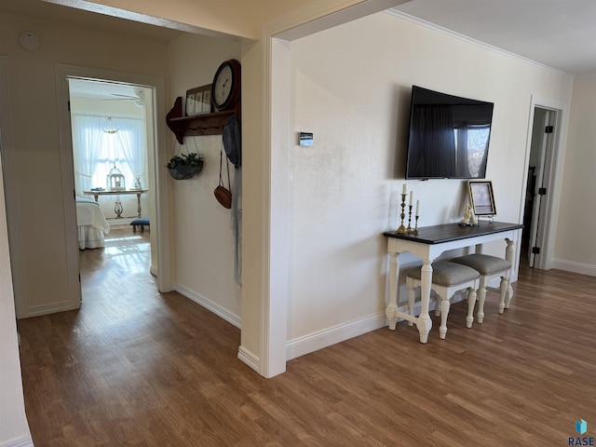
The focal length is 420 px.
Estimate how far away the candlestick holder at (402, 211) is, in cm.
328.3
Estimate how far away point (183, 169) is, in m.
3.673
